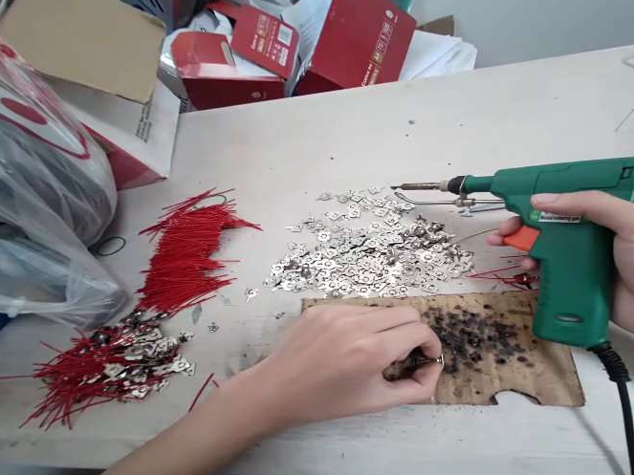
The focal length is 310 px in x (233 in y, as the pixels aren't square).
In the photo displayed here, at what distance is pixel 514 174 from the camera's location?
20.8cm

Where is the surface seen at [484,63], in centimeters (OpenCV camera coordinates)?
(48.3, -65.2, 92.0)

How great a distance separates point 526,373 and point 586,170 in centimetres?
18.1

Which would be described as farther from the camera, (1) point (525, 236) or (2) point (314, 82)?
(2) point (314, 82)

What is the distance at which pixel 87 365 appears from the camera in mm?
285

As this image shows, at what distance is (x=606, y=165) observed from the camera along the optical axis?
16.5 centimetres

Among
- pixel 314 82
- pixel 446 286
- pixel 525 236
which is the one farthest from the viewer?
pixel 314 82

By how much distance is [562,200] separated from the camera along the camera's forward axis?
166 mm

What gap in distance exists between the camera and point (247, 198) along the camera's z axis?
15.44 inches

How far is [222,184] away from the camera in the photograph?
419 millimetres

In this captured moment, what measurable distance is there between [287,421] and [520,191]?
24.9 cm

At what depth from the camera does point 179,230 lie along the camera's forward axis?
0.356 metres

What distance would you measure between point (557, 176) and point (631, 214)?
2.31 inches

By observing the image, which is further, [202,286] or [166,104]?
[166,104]

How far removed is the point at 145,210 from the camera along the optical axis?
0.429 meters

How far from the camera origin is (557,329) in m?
0.161

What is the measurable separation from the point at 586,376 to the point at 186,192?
1.551ft

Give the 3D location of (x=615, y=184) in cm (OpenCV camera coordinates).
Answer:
(17.2, -4.2, 16.0)

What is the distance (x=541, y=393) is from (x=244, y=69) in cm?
94.7

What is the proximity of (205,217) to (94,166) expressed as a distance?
100 millimetres

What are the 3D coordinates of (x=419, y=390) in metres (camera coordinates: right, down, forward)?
(0.066, 0.131, 0.173)

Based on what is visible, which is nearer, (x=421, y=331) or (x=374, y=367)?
(x=374, y=367)

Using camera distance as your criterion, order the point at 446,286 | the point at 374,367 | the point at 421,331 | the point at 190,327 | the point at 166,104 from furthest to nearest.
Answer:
1. the point at 166,104
2. the point at 190,327
3. the point at 446,286
4. the point at 421,331
5. the point at 374,367
